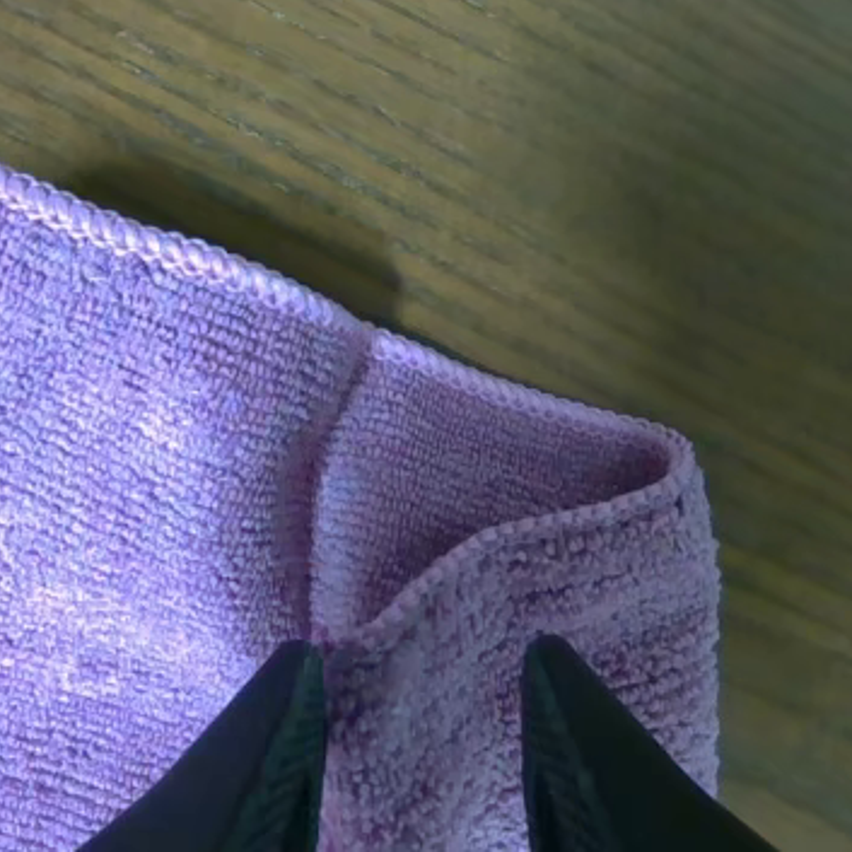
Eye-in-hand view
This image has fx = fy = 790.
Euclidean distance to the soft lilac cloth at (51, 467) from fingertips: 6 centimetres
